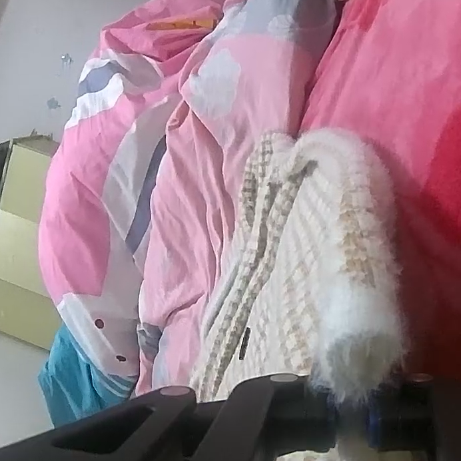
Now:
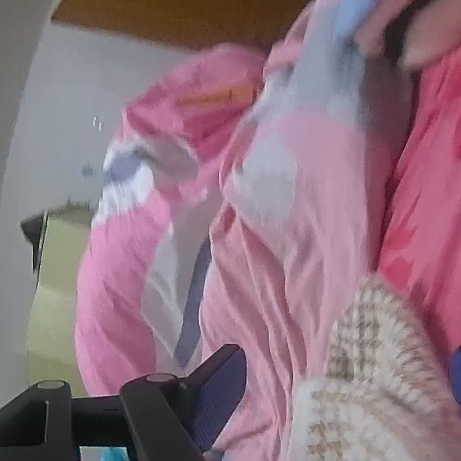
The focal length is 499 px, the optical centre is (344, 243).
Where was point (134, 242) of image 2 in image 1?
[101, 139]
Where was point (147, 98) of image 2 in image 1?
[123, 23]
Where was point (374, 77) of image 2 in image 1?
[306, 3]
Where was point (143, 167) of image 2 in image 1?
[115, 78]
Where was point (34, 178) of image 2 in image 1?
[2, 109]
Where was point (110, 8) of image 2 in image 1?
out of view
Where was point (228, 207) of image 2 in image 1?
[184, 103]
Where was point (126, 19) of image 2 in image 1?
out of view
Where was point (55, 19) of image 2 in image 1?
out of view
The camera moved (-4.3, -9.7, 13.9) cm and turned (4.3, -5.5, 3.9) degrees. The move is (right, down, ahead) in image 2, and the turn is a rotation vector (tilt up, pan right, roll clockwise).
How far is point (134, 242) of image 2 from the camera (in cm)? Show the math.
Match in image 1: (101, 139)
Lens distortion: too large to triangulate
Depth ≈ 74.6 cm
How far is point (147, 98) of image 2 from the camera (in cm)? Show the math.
Match in image 1: (123, 23)
Lens distortion: too large to triangulate
Depth ≈ 82.0 cm
